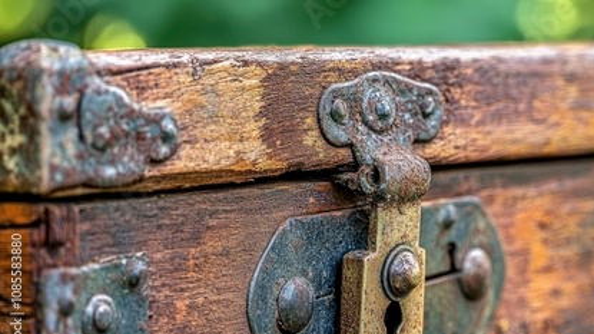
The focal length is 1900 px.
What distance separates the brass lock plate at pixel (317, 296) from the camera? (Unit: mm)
Seen from the camera, the brass lock plate at pixel (317, 296) lies at a depth of 735 mm.
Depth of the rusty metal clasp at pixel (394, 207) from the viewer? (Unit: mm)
The rusty metal clasp at pixel (394, 207) is at a depth of 737 mm.
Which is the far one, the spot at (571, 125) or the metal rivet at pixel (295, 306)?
Seen from the camera, of the spot at (571, 125) and the metal rivet at pixel (295, 306) the further one is the spot at (571, 125).
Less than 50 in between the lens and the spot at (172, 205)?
Yes.
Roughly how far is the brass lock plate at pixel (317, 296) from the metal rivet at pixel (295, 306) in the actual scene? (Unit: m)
A straight line from the brass lock plate at pixel (317, 296) to the metal rivet at pixel (295, 306) would be 0.014 m long.
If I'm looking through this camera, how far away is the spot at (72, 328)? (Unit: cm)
The z-distance from the camera to the spot at (72, 328) is 64.8 cm.
